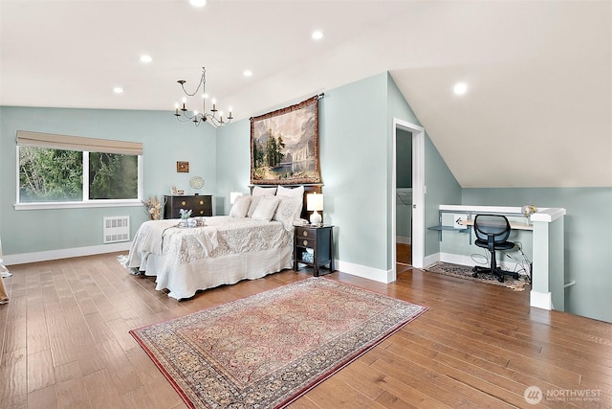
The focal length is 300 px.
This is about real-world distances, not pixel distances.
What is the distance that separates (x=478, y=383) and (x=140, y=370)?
214 centimetres

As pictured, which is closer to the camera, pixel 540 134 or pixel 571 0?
pixel 571 0

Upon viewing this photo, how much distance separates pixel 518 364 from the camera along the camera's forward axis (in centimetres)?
199

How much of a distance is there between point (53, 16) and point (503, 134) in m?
4.98

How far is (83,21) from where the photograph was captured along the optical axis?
102 inches

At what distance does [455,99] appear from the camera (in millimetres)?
3805

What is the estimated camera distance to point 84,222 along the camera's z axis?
5.44 metres

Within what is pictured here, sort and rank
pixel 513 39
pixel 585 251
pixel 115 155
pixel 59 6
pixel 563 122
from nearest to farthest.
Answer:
1. pixel 59 6
2. pixel 513 39
3. pixel 563 122
4. pixel 585 251
5. pixel 115 155

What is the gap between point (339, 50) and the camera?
11.9 feet

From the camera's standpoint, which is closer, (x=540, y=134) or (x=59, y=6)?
(x=59, y=6)

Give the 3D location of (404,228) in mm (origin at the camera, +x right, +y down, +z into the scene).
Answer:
(2251, 549, 6867)

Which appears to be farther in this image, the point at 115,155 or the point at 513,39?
the point at 115,155

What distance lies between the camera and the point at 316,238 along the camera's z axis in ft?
13.5

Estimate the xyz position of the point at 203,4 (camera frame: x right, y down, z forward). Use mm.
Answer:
(-878, -1706, 2553)

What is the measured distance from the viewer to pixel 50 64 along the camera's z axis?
335 centimetres

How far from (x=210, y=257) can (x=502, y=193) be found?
15.7 feet

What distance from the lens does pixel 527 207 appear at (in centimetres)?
382

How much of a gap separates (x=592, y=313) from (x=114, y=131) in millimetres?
8404

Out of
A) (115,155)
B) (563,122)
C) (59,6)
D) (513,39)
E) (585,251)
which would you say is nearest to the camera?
(59,6)

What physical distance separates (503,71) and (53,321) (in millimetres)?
5103

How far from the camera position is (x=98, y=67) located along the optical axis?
359 centimetres

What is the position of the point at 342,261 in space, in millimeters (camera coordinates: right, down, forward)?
(536, 836, 4355)

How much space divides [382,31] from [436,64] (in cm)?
78
